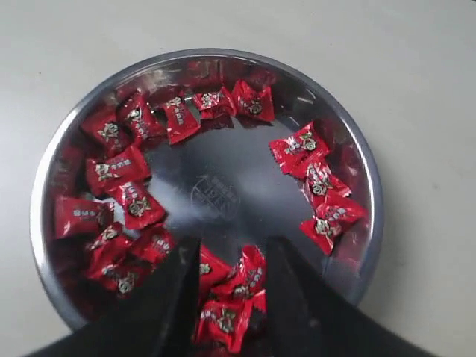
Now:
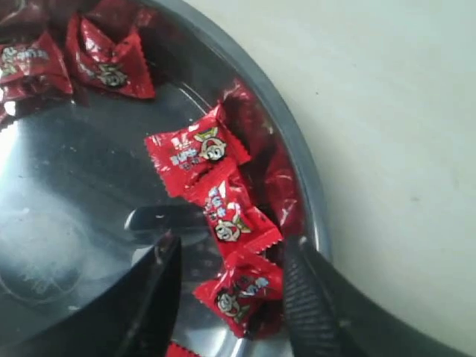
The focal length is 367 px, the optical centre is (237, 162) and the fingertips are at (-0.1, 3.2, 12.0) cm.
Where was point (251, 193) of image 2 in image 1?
[331, 170]
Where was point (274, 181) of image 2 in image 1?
[346, 163]
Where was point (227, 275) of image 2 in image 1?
[319, 213]
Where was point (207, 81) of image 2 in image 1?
[304, 110]
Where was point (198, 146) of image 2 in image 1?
[301, 142]
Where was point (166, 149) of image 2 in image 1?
[282, 145]
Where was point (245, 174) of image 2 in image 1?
[327, 161]
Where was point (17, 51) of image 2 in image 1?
[212, 94]
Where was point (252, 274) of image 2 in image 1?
[336, 207]
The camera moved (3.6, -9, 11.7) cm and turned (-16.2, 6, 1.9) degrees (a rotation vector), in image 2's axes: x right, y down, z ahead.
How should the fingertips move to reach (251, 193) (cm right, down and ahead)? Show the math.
Match in image 1: (331, 170)
Lens distortion: small
With the camera's turn undone = (331, 170) rotated by (16.2, -6, -1.9) degrees = (292, 62)
Shift in y = 62 - 193 = -131 px
Pixels from centre = 62 - 162 = -100 px
Depth = (focal length × move down - pixels from centre × move ahead) / shift = (367 × (-9) - (-100) × 11.7) / (-131) = (-3303 - (-1170)) / (-131) = -2133 / (-131) = 16.3 cm
Right of the camera = (x - centre x) × depth / focal length = (251 - 237) × 16.3 / 367 = 0.6 cm
Down from the camera = (y - centre y) × depth / focal length = (193 - 162) × 16.3 / 367 = 1.4 cm
Offset = (right, down, depth) - fingertips = (0.6, 1.4, 16.3) - (-0.1, 3.2, 12.0) = (0.7, -1.8, 4.3) cm
Would closing now pinch that exact spot? no
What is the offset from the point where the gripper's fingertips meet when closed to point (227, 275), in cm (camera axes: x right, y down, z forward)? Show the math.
Match in image 1: (319, 213)
Lens distortion: small
With the camera's turn undone = (319, 213) rotated by (16.2, -6, -1.9) degrees = (279, 106)
Shift in y = 106 - 275 = -169 px
Pixels from centre = 106 - 162 = -56 px
Depth = (focal length × move down - pixels from centre × move ahead) / shift = (367 × (-9) - (-56) × 11.7) / (-169) = (-3303 - (-655.2)) / (-169) = -2647.8 / (-169) = 15.7 cm
Right of the camera = (x - centre x) × depth / focal length = (227 - 237) × 15.7 / 367 = -0.4 cm
Down from the camera = (y - centre y) × depth / focal length = (275 - 162) × 15.7 / 367 = 4.8 cm
Offset = (right, down, depth) - fingertips = (-0.4, 4.8, 15.7) - (-0.1, 3.2, 12.0) = (-0.3, 1.6, 3.7) cm
Would closing now pinch that exact spot? no
